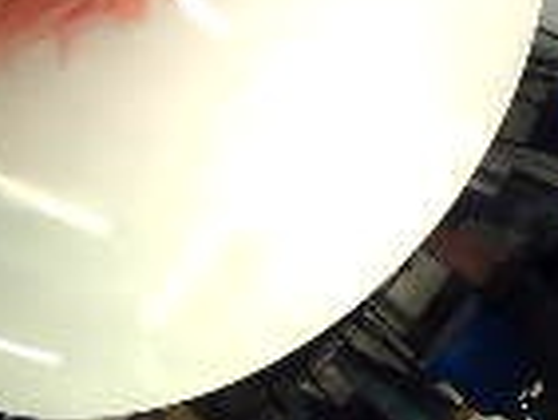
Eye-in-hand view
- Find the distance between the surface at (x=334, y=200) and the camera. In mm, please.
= 224
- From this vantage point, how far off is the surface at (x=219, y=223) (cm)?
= 18
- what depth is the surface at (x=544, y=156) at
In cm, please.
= 176
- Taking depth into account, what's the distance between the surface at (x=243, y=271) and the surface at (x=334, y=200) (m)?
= 0.08
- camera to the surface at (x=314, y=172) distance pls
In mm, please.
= 199
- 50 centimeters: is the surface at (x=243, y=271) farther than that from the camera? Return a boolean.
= false
